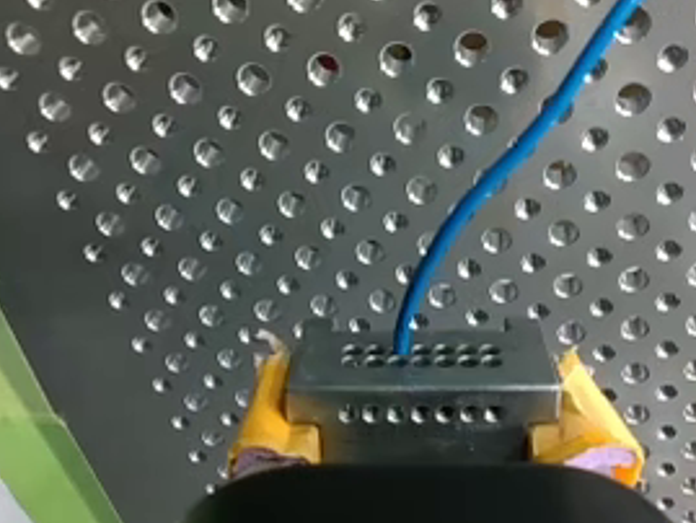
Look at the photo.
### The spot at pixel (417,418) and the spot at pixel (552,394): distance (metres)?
around 0.02 metres

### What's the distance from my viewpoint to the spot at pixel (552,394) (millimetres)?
around 110 millimetres

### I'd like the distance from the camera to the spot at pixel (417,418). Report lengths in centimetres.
around 11 centimetres

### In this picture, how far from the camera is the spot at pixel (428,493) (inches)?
around 3 inches

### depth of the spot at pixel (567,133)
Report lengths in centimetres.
around 21 centimetres

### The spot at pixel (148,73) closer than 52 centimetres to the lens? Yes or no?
yes

